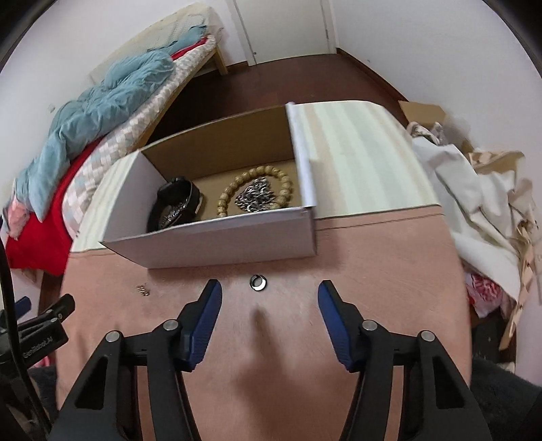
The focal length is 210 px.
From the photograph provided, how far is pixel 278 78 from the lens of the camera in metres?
1.333

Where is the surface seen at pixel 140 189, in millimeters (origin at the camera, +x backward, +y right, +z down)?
(-196, -142, -45)

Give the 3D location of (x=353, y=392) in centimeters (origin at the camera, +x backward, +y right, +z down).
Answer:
(-11.0, 6.1, 11.9)

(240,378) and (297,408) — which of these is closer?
(297,408)

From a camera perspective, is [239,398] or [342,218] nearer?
[239,398]

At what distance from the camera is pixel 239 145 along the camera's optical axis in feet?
0.673

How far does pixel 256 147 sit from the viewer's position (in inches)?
8.22

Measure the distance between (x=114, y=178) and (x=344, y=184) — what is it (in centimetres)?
40.9

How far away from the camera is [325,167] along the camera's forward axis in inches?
8.33

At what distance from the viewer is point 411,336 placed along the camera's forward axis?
2.61 inches

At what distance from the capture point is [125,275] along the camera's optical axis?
8.08 inches

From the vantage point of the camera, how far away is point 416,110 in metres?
0.551

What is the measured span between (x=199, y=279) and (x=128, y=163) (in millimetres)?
320

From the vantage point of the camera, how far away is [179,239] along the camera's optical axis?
135mm

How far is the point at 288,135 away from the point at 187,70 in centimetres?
110.9

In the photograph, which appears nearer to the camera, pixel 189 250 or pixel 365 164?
pixel 189 250

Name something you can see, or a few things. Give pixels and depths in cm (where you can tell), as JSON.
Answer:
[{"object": "bed", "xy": [112, 112], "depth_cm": 41.8}, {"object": "black band", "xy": [176, 203]}, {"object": "open white box", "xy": [216, 243], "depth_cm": 14.1}, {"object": "beaded bracelet", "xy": [234, 187]}, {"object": "closed white door", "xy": [280, 26]}, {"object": "small silver ring", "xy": [258, 282]}]

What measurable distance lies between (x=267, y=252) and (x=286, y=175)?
88 mm
